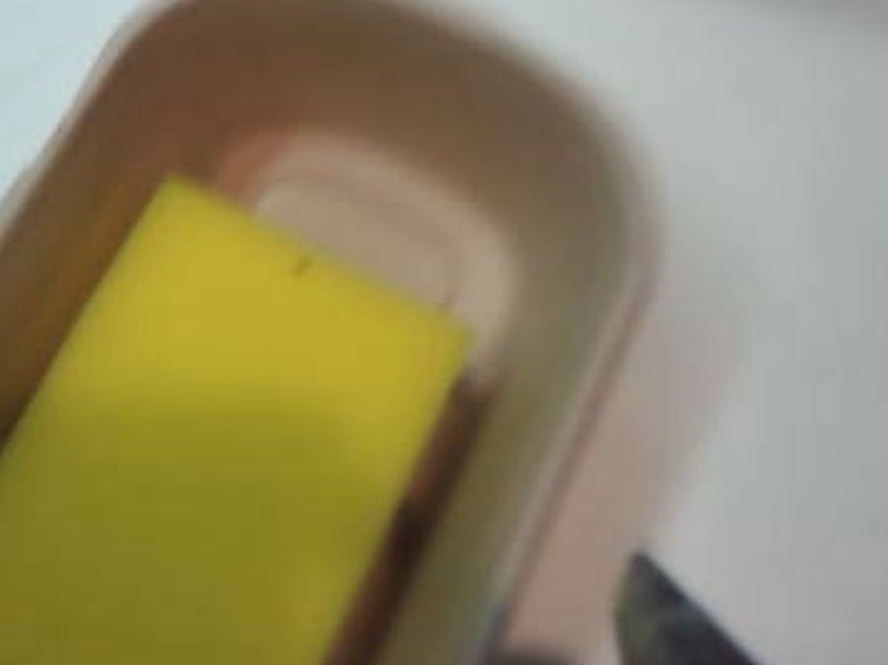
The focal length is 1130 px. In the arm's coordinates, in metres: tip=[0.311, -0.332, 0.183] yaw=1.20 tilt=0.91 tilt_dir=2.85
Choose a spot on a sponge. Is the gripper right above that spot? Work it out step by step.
Sponge: at (146, 576)
Where the gripper would land: (299, 633)
Error right in the image ≈ -0.028 m
Error up in the image ≈ 0.008 m
Image right, in the arm's axes = (cos(yaw), sin(yaw)) = (cos(1.20), sin(1.20)) = (0.362, 0.932)
Image up, in the arm's axes = (-sin(yaw), cos(yaw)) = (-0.932, 0.362)
Move = error right * image right + error up * image up = -0.028 * (0.362, 0.932) + 0.008 * (-0.932, 0.362) = (-0.018, -0.023) m
New position = tip + move = (0.311, -0.332) + (-0.018, -0.023) = (0.293, -0.355) m
Length of the move = sqrt((-0.018)^2 + (-0.023)^2) = 0.029 m
Lined up (within 0.02 m)? 0.029 >= 0.02, so no
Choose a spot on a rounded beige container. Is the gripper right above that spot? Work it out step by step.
Rounded beige container: at (363, 118)
Where the gripper would land: (299, 633)
Error right in the image ≈ 0.010 m
Error up in the image ≈ 0.109 m
Image right, in the arm's axes = (cos(yaw), sin(yaw)) = (cos(1.20), sin(1.20)) = (0.362, 0.932)
Image up, in the arm's axes = (-sin(yaw), cos(yaw)) = (-0.932, 0.362)
Move = error right * image right + error up * image up = 0.010 * (0.362, 0.932) + 0.109 * (-0.932, 0.362) = (-0.098, 0.049) m
New position = tip + move = (0.311, -0.332) + (-0.098, 0.049) = (0.213, -0.283) m
Length of the move = sqrt((-0.098)^2 + 0.049^2) = 0.110 m
Lined up (within 0.02 m)? 0.110 >= 0.02, so no
